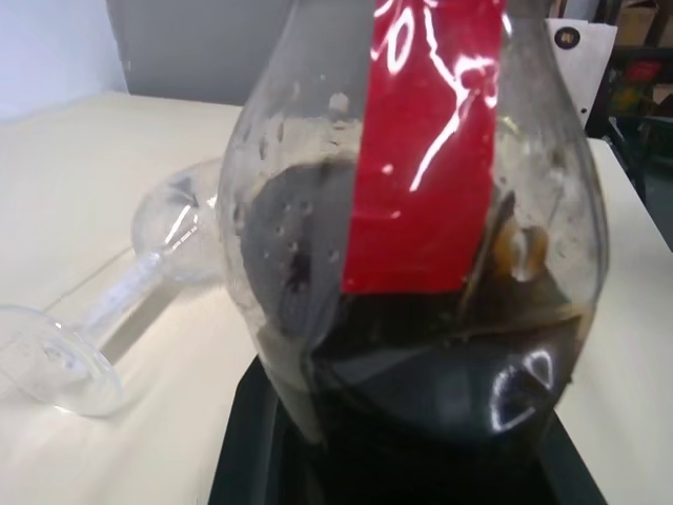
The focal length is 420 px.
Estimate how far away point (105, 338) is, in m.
0.241
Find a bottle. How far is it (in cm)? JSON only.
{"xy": [412, 216], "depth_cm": 7.4}
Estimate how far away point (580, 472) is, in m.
0.062
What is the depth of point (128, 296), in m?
0.223
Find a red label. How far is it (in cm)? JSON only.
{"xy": [416, 237], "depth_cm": 7.3}
